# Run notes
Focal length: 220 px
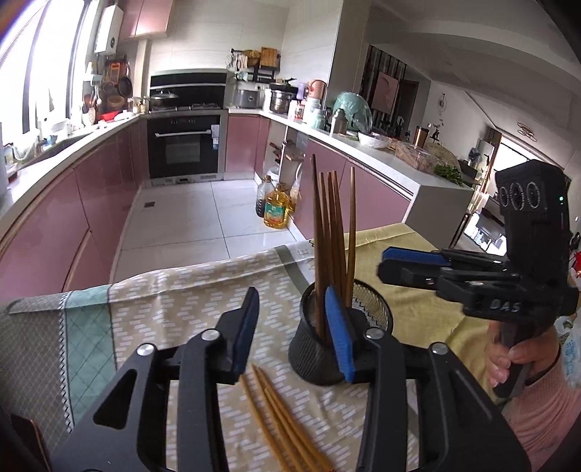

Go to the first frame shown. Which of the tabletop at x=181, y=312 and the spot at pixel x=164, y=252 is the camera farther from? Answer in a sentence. When the tabletop at x=181, y=312 and the spot at pixel x=164, y=252 are compared by camera distance, the farther is the spot at pixel x=164, y=252.
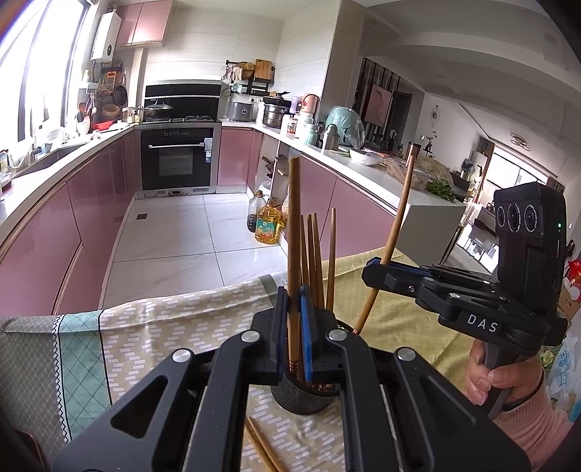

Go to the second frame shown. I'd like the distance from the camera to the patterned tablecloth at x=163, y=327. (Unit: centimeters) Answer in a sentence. The patterned tablecloth at x=163, y=327 is at a depth of 24.9 centimetres.
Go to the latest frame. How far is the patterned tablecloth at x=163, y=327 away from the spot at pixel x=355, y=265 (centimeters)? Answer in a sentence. The estimated distance from the spot at pixel x=355, y=265 to the patterned tablecloth at x=163, y=327 is 37.6 centimetres.
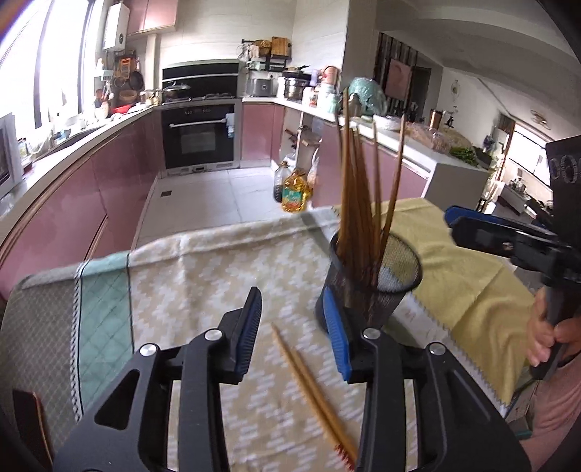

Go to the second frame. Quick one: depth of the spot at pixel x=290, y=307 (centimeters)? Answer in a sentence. Looking through the camera, the spot at pixel x=290, y=307 is about 11.5 centimetres away.
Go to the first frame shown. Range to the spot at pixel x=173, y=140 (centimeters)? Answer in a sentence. The range from the camera to the spot at pixel x=173, y=140 is 181.8 centimetres.
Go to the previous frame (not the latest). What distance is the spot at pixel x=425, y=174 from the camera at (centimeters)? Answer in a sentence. Along the camera's viewing axis, the spot at pixel x=425, y=174 is 86.5 centimetres out.
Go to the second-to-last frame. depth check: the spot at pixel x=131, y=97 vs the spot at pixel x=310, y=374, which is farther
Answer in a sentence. Of the spot at pixel x=131, y=97 and the spot at pixel x=310, y=374, the more remote from the camera is the spot at pixel x=131, y=97.
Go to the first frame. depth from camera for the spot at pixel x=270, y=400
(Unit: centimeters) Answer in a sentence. The spot at pixel x=270, y=400 is at a depth of 18.4 centimetres.
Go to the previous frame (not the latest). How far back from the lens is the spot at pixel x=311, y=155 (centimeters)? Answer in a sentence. The photo places the spot at pixel x=311, y=155 at a depth of 117.8 centimetres.
